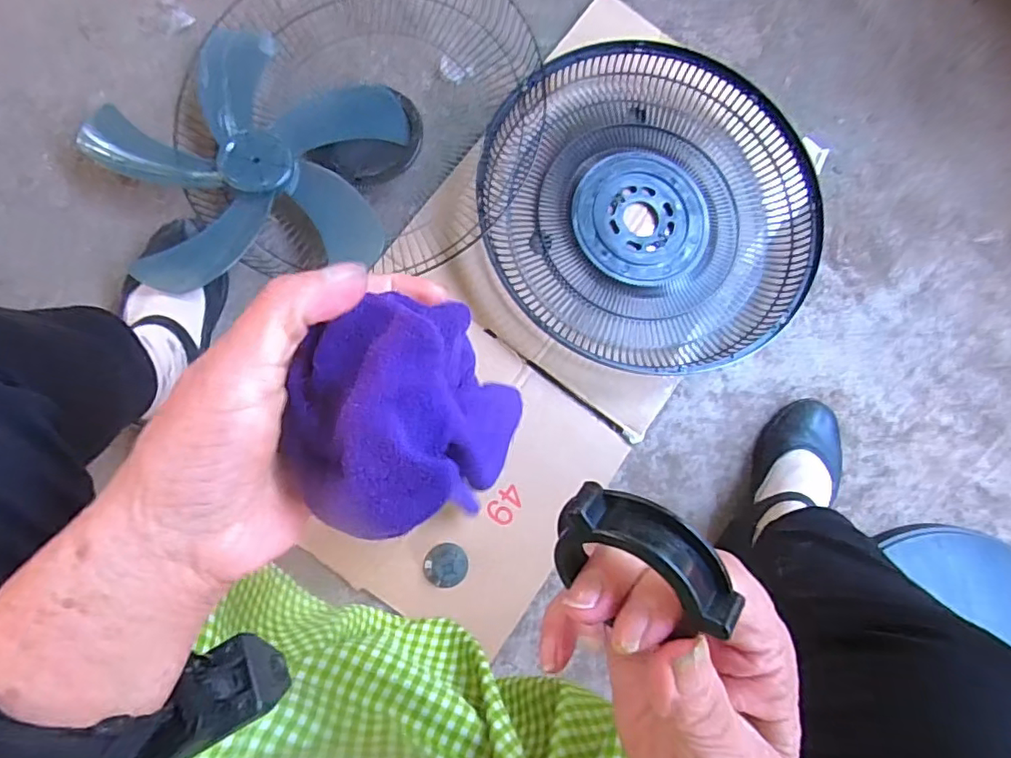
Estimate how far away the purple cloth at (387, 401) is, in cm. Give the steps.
Edges: (392, 291), (392, 538)
Real span ≈ 9.4 cm
Span in pixels = 538 - 291 = 247 px
Focal length ≈ 570 px
Distance = focal length × real span / span in pixels = 570 × 9.4 / 247 = 21.7 cm
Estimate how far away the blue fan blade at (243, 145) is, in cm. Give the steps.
Edges: (77, 139), (410, 139)
Real span ≈ 36.9 cm
Span in pixels = 410 - 77 = 333 px
Distance = focal length × real span / span in pixels = 570 × 36.9 / 333 = 63.2 cm
